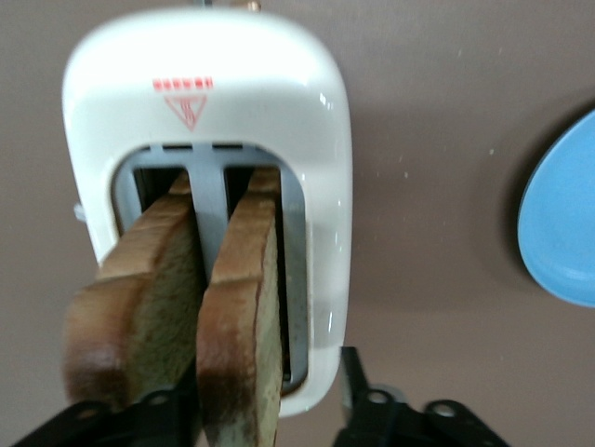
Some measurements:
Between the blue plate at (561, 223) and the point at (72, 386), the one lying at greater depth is the blue plate at (561, 223).
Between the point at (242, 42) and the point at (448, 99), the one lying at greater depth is the point at (448, 99).
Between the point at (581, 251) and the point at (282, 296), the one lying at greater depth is the point at (581, 251).
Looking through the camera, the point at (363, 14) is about 0.269 m away.
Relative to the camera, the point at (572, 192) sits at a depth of 0.307 m.
